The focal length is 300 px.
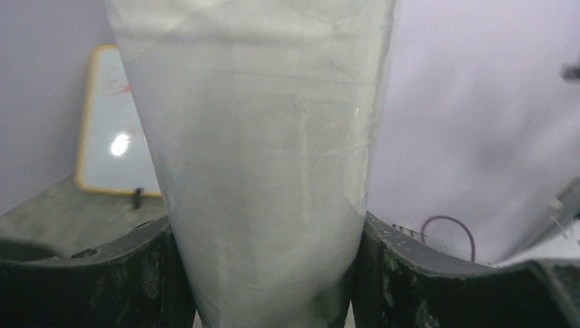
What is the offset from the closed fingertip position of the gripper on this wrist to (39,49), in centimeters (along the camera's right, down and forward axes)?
(-37.7, -19.6, 29.8)

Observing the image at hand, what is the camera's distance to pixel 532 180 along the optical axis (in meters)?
0.65

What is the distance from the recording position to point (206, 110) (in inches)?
2.63

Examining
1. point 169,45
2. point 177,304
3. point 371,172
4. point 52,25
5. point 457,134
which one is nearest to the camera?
point 169,45

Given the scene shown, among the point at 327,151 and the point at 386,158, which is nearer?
the point at 327,151

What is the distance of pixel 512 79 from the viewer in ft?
1.84

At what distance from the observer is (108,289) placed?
60 millimetres

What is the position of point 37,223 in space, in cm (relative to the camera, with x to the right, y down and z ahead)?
(-41.3, 9.4, 47.8)

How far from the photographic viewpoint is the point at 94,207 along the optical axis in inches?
21.18

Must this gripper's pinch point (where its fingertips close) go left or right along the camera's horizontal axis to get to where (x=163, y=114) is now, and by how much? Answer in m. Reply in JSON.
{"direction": "left", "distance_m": 0.024}

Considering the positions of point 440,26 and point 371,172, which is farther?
point 371,172

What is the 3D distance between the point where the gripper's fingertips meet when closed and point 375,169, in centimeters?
60.6

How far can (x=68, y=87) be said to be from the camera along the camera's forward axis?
1.709ft

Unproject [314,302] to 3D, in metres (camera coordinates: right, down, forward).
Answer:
(0.008, 0.045, 0.096)

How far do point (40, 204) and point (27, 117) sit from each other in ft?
0.50

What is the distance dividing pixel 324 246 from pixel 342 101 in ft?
0.14

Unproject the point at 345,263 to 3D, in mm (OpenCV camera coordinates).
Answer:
(19, 33, 99)

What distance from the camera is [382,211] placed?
30.33 inches

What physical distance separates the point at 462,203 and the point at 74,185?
850 millimetres

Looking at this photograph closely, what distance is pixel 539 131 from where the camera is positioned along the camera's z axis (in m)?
0.59

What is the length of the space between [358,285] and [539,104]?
677mm

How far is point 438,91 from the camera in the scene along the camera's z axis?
0.60 m

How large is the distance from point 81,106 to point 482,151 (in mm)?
833

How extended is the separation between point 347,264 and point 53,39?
0.58 m

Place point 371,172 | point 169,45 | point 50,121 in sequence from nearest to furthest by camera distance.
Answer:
point 169,45
point 50,121
point 371,172

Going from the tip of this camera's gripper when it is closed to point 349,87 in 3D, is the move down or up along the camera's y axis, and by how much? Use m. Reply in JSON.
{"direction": "up", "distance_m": 0.037}
